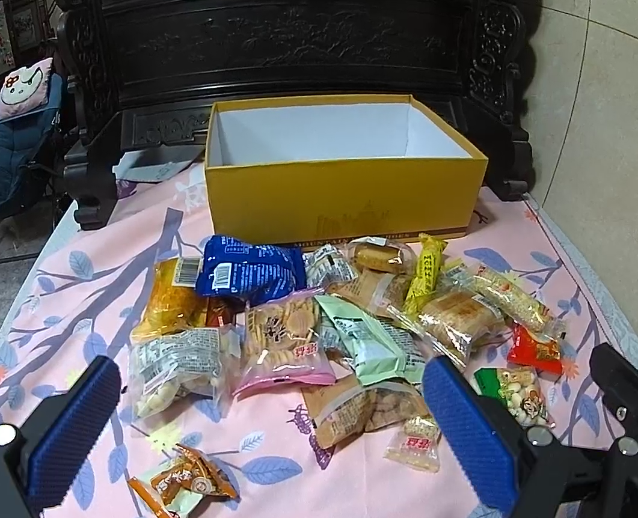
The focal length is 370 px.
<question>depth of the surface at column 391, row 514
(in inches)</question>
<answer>8.7</answer>
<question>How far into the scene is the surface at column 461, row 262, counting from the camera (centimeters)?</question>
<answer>41.9</answer>
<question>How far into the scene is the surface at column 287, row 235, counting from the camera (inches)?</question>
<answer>16.3</answer>
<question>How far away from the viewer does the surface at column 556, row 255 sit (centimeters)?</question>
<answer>45.4</answer>
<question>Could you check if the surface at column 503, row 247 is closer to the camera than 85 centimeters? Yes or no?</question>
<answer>yes</answer>
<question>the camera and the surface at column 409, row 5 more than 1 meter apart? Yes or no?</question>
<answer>no</answer>
